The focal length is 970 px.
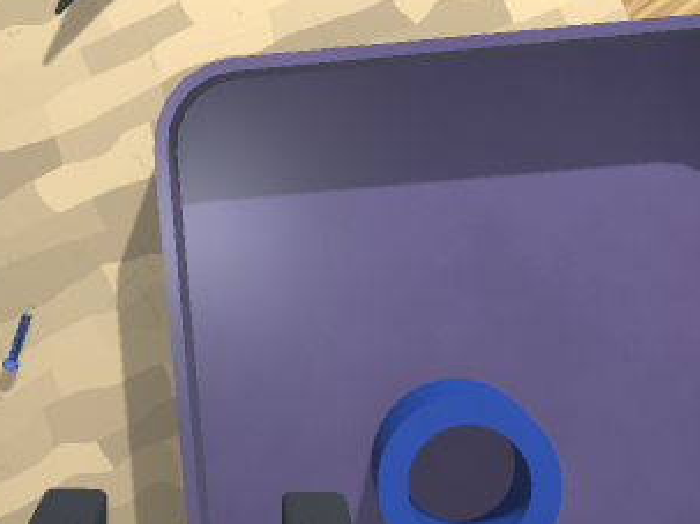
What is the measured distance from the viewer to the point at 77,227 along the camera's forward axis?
0.271m

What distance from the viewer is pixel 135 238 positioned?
0.894 feet

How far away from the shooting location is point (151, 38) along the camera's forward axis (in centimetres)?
26.7

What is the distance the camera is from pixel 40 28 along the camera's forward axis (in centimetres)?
26.5

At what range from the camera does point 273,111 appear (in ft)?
0.881
